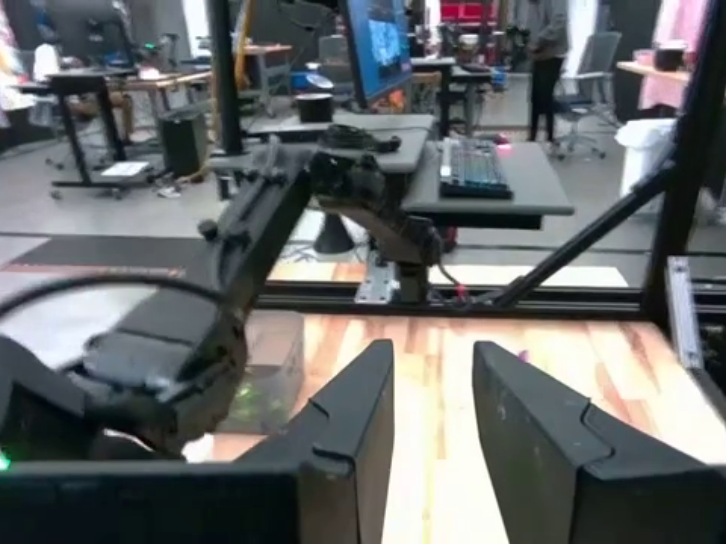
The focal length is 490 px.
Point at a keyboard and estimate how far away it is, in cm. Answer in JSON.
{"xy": [471, 179], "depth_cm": 104.9}
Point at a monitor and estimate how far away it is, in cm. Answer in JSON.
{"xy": [377, 29], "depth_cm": 105.9}
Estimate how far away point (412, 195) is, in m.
1.04
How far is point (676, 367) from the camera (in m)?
0.62
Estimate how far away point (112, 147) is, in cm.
428.7
